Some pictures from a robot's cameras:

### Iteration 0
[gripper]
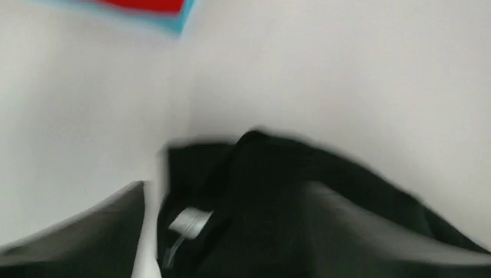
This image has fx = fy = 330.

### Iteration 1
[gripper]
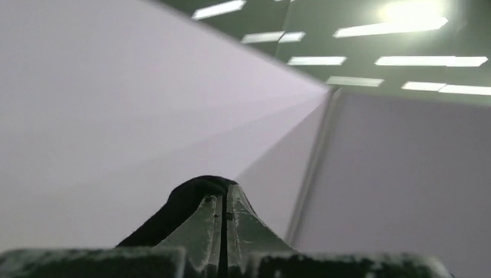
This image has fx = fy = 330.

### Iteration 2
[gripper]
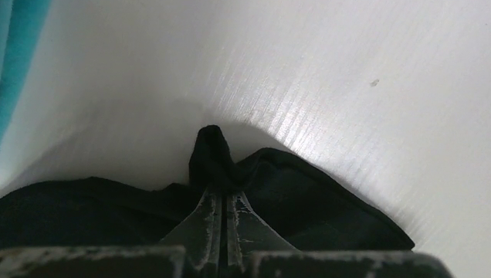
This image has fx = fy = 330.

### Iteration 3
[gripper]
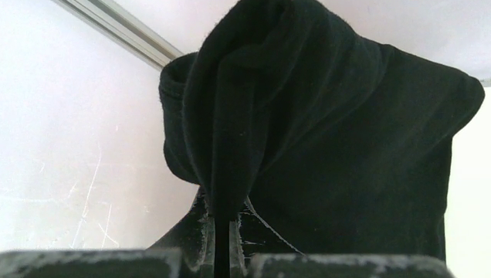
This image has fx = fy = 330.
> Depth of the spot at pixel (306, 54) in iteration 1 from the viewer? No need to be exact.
about 2.09m
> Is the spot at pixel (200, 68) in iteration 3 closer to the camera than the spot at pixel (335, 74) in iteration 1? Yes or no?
yes
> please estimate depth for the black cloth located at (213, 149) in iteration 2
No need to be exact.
about 0.14m
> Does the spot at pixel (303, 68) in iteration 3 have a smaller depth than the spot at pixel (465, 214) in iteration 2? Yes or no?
yes
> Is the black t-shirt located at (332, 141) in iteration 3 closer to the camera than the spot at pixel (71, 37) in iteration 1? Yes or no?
yes
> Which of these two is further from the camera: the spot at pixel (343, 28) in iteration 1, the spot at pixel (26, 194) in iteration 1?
the spot at pixel (343, 28) in iteration 1
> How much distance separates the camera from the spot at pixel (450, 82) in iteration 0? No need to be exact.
about 0.36m
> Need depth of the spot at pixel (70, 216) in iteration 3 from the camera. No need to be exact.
about 0.36m
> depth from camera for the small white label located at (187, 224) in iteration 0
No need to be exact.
about 0.26m
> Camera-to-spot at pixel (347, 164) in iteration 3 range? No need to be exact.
about 0.20m
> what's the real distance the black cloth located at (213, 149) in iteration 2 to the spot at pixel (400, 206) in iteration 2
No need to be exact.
about 0.10m
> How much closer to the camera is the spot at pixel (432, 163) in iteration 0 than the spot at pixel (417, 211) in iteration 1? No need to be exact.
0.61m
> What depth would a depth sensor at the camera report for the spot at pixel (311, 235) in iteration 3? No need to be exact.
about 0.18m
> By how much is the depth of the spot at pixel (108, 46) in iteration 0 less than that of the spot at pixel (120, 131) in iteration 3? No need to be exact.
0.08m
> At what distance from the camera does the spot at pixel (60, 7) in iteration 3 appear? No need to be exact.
about 0.36m
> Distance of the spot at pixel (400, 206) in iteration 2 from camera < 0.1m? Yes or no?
no
